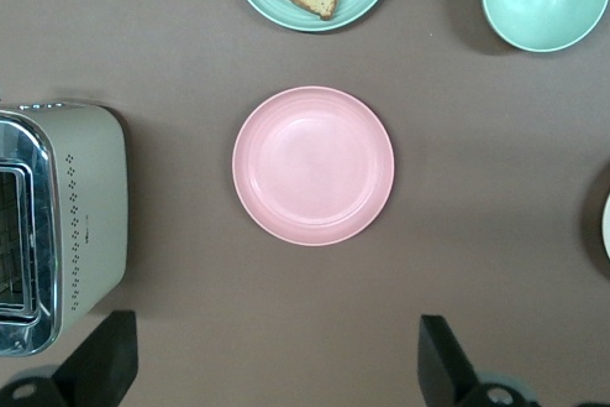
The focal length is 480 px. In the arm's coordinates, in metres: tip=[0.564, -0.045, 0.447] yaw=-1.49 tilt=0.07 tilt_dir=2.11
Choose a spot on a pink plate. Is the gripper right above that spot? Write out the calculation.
Pink plate: at (311, 151)
Spot straight below the gripper: (323, 167)
Offset right in the image ≈ -0.013 m
Offset up in the image ≈ 0.019 m
Image right, in the arm's axes = (cos(yaw), sin(yaw)) = (cos(-1.49), sin(-1.49)) = (0.081, -0.997)
Image up, in the arm's axes = (-sin(yaw), cos(yaw)) = (0.997, 0.081)
Move = offset right · image right + offset up · image up = -0.013 · (0.081, -0.997) + 0.019 · (0.997, 0.081) = (0.018, 0.014) m
New position = tip + move = (0.564, -0.045) + (0.018, 0.014) = (0.582, -0.031) m
Length of the move = √(0.018² + 0.014²) = 0.023 m
Lined up (within 0.02 m)? 0.023 ≥ 0.02, so no
